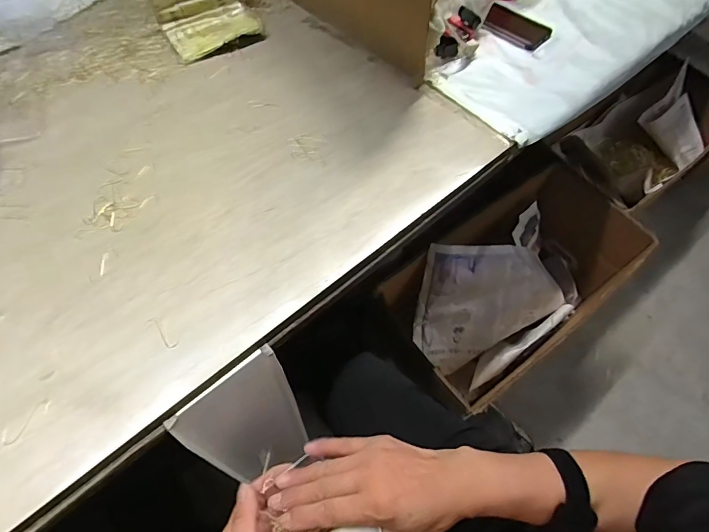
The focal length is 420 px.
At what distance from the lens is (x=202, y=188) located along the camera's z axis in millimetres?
516

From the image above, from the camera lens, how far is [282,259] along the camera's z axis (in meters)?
0.47

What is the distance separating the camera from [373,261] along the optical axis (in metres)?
0.49

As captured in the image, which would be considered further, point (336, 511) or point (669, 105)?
point (669, 105)

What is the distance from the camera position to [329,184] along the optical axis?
0.54 m

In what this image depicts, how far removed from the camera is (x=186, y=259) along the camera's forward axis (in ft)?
1.53

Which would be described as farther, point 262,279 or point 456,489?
point 262,279

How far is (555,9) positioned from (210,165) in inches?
29.93

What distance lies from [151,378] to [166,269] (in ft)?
0.39

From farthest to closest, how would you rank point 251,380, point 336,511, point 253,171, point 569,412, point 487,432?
point 569,412 → point 487,432 → point 253,171 → point 251,380 → point 336,511

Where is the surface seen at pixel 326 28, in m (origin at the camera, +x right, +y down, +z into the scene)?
(-0.048, -0.411, 0.718)

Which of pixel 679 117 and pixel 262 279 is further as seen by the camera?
pixel 679 117

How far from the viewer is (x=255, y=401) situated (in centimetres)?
43.1

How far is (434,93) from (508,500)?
550mm

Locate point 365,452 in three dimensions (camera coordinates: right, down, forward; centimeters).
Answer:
(0.9, 15.6, 34.7)

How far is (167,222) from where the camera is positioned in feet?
1.61

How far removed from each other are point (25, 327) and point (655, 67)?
1700 mm

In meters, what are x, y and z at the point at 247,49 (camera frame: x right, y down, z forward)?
(-0.173, -0.351, 0.674)

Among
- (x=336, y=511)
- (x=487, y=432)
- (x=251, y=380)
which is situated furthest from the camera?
(x=487, y=432)

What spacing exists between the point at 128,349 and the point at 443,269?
64.4 cm

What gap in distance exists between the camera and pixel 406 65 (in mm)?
647

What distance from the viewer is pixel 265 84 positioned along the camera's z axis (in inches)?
24.85

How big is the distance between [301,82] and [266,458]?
1.708ft
